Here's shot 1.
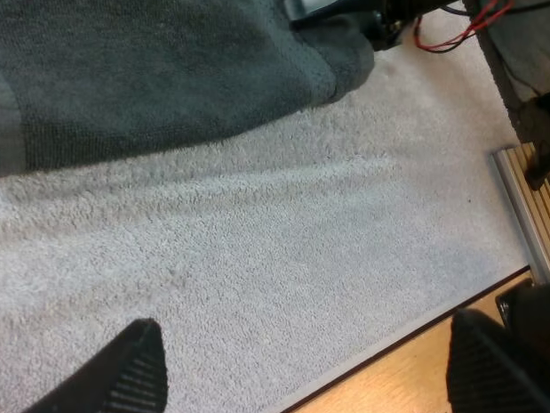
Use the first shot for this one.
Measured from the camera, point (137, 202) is 321 millimeters away.
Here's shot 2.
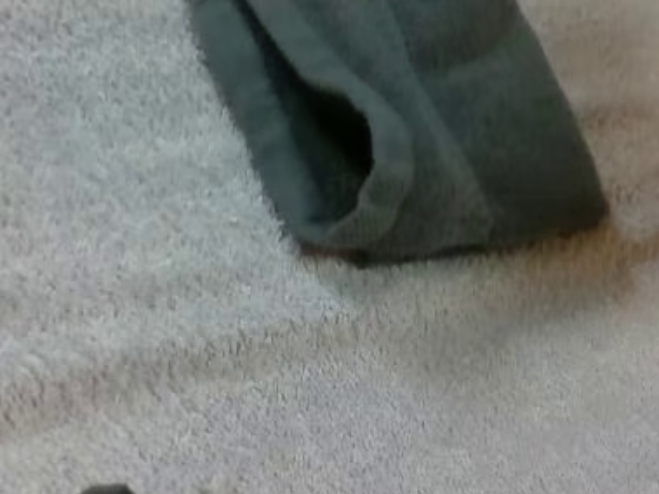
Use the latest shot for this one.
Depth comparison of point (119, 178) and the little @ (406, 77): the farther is the little @ (406, 77).
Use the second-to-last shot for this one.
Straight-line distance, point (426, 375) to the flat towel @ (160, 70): 298 millimeters.
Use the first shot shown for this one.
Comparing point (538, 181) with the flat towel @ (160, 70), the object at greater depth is point (538, 181).
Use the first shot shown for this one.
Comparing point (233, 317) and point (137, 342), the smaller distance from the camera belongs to point (137, 342).
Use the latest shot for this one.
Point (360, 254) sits 396 millimeters from the camera.
